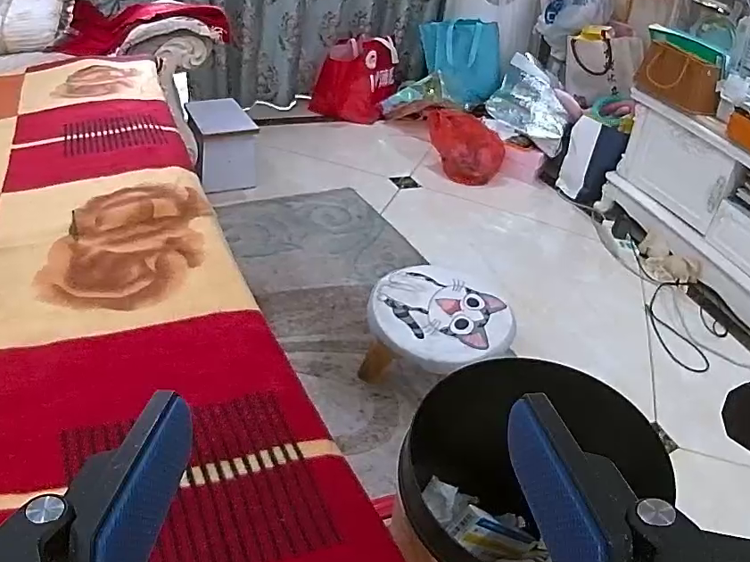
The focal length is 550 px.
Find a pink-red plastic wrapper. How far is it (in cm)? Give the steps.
Pixel: (473, 153)
Edge pixels: (426, 115), (494, 176)
Apparent span = sqrt((494 - 426)^2 + (176 - 115)^2) = 91 px
Real span: about 31.1 cm
Distance from the camera = focal length * real span / apparent span = 550 * 31.1 / 91 = 188.0 cm
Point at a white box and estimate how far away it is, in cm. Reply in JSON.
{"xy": [225, 134], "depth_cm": 147.3}
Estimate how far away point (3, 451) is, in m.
0.27
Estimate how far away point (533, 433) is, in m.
0.10
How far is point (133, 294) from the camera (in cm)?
40.3
